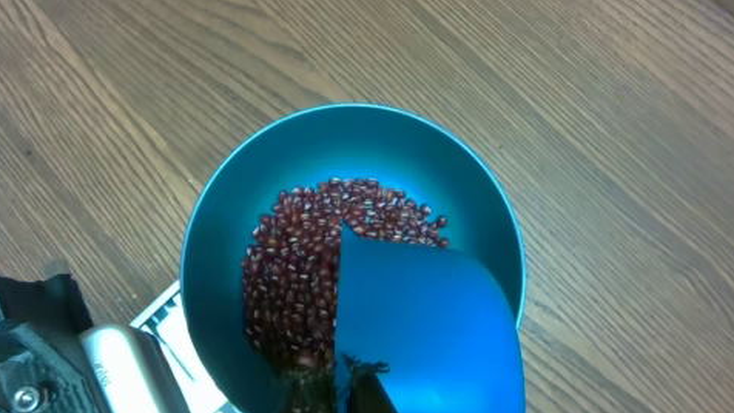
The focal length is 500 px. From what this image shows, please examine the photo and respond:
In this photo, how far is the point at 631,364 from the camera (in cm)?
33.3

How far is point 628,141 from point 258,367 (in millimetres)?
293

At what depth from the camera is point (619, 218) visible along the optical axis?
350 millimetres

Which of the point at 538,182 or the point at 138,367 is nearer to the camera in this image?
the point at 138,367

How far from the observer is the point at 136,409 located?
4.08 inches

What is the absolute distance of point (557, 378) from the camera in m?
0.33

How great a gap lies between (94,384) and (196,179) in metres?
0.26

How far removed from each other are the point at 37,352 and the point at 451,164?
0.681ft

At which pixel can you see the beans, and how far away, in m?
(307, 244), 0.290 m

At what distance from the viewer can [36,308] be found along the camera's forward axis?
104mm

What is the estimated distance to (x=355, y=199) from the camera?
299 millimetres

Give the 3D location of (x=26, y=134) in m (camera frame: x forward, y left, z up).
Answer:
(0.355, 0.249, 0.053)

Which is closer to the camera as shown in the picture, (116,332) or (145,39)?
(116,332)

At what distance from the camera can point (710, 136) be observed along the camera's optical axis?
36.1 cm

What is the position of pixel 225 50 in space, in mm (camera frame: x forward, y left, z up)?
(368, 105, 116)

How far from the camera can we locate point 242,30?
37.1cm

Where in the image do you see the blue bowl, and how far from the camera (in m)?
(222, 228), 0.270 m

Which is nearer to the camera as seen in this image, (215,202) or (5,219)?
(215,202)

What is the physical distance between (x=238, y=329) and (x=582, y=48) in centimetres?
31.0

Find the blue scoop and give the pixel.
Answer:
[430, 338]
